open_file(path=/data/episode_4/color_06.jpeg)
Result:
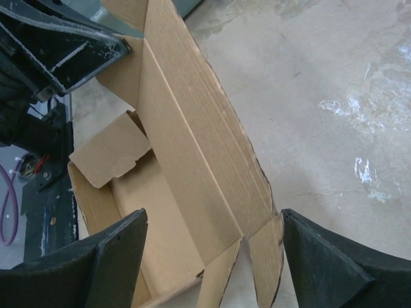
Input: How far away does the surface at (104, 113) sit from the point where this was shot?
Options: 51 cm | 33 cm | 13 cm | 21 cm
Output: 51 cm
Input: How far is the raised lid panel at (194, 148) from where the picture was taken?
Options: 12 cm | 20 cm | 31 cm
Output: 20 cm
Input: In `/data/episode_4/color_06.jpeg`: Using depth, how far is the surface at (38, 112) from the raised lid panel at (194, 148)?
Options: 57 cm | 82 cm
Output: 57 cm
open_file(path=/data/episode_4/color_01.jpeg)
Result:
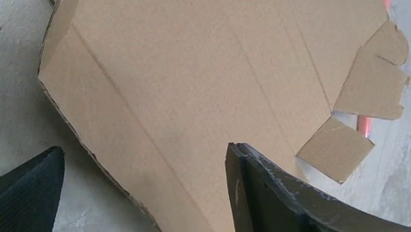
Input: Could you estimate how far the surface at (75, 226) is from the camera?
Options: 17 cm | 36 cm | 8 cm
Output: 17 cm
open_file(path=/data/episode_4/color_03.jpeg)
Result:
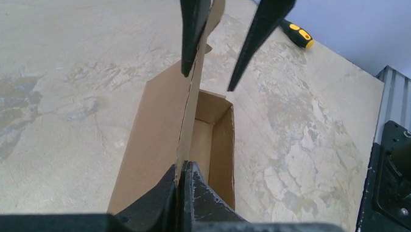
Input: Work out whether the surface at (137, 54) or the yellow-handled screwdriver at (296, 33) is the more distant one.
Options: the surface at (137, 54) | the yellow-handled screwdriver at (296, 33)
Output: the yellow-handled screwdriver at (296, 33)
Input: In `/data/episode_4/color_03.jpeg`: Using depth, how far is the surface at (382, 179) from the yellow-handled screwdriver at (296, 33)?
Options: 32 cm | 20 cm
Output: 32 cm
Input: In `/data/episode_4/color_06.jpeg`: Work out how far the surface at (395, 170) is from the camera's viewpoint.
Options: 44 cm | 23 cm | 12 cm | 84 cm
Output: 23 cm
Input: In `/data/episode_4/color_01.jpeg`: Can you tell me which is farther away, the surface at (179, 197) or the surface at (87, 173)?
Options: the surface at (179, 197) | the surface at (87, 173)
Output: the surface at (179, 197)
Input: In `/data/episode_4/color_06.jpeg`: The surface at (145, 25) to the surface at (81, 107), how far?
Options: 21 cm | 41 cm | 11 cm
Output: 41 cm
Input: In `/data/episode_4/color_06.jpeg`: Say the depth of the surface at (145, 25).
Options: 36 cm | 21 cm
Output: 21 cm
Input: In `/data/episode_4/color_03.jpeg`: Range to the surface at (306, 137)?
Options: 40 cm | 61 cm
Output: 40 cm
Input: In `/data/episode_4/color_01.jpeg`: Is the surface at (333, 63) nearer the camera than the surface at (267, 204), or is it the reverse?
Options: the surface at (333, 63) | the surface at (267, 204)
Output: the surface at (267, 204)
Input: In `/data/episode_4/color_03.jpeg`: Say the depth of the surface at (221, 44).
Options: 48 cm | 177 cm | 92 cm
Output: 48 cm
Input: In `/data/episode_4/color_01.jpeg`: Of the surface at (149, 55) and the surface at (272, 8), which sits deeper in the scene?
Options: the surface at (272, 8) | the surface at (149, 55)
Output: the surface at (272, 8)
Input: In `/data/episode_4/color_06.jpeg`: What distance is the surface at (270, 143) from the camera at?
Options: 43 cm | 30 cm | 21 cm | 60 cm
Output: 30 cm
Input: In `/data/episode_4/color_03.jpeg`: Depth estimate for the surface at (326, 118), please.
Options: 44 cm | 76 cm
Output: 44 cm
